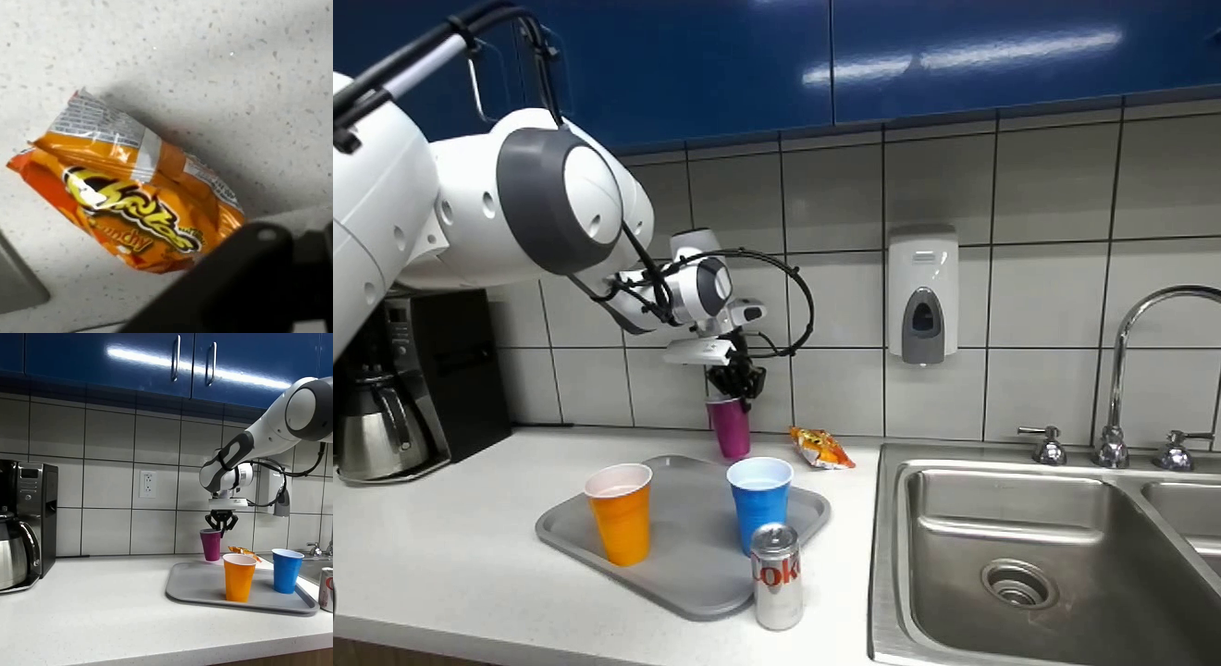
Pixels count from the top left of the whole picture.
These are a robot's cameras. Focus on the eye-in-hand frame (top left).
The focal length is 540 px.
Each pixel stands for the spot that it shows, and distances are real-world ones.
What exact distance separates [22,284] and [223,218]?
19.4 cm

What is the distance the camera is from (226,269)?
0.363 feet

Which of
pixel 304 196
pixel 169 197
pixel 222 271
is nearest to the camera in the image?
pixel 222 271

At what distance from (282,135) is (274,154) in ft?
0.047

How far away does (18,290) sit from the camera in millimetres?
412

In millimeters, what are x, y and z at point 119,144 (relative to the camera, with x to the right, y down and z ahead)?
(-20, -10, 258)

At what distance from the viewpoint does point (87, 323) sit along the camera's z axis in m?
0.427

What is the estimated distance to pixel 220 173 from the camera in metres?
0.313

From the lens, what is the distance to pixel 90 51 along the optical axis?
284mm

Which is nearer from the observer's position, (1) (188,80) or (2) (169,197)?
(2) (169,197)

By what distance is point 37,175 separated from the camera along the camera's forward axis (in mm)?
309

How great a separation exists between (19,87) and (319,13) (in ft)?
0.535

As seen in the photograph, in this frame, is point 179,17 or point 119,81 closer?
point 179,17

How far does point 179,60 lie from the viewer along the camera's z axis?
27.5 centimetres

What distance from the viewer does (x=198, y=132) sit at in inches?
11.79

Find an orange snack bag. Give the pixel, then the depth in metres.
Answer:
(139, 197), 0.261 metres

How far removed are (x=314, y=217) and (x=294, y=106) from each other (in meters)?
0.078

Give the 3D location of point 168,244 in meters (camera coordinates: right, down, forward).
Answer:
(0.002, 0.039, 0.277)
